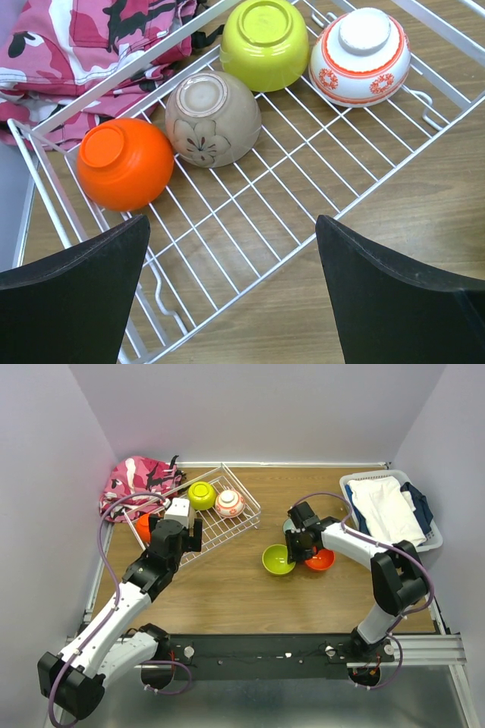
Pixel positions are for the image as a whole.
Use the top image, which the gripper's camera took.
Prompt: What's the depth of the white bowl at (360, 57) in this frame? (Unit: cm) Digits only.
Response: 30.0

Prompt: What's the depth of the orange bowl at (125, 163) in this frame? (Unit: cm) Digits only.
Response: 29.9

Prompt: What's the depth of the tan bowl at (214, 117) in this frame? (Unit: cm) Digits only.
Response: 29.2

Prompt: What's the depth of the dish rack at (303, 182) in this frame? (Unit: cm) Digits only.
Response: 36.6

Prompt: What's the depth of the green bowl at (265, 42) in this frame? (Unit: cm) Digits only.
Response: 31.6

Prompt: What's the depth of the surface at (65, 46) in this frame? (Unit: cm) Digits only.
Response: 42.3

